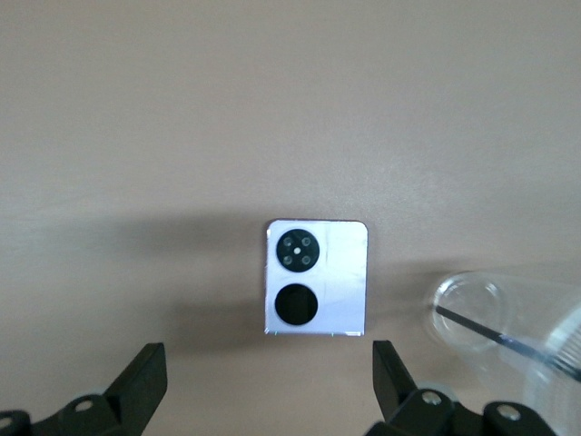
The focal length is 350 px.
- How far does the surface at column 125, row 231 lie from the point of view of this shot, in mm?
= 277
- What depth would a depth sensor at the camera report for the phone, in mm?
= 270
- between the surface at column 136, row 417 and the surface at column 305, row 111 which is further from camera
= surface at column 305, row 111
